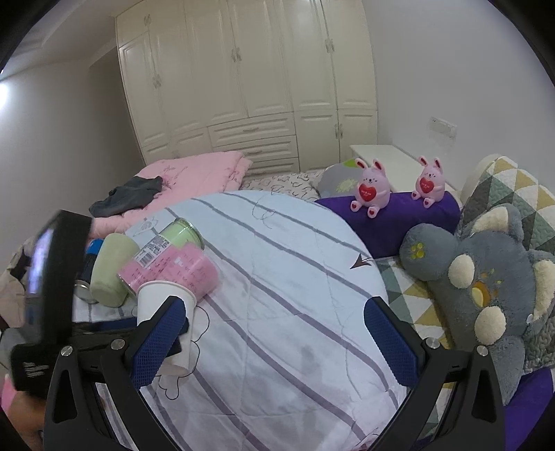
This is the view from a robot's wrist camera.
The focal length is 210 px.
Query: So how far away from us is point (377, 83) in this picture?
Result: 1363 mm
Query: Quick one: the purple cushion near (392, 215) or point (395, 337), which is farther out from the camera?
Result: The purple cushion near (392, 215)
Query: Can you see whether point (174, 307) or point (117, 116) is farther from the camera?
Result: Point (117, 116)
